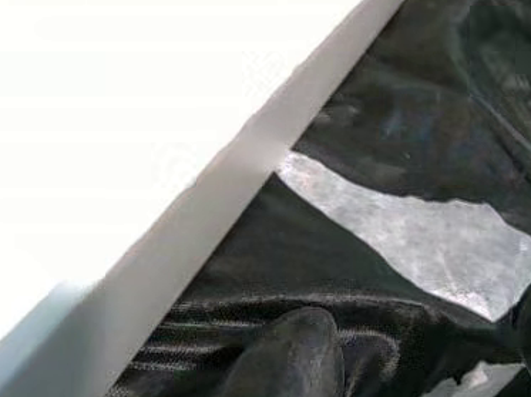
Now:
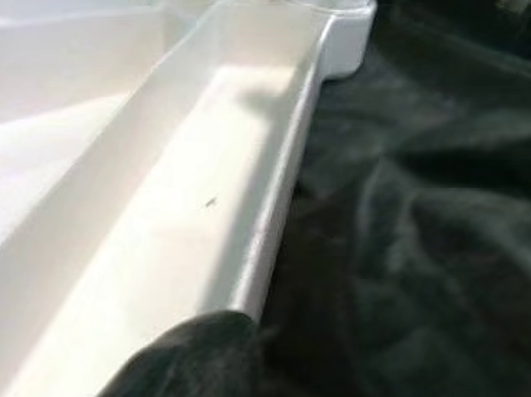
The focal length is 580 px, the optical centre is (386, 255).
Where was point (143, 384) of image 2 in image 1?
on the gripper
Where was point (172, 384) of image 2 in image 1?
on the gripper
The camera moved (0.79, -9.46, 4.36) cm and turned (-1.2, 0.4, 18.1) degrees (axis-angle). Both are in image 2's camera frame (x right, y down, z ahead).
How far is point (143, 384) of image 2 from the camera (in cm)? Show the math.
Same point in image 1: it moves with the camera, so can't triangulate
Depth by eye: about 6.7 cm
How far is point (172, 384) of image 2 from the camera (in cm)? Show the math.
Same point in image 1: it moves with the camera, so can't triangulate
Depth by eye: about 6.9 cm
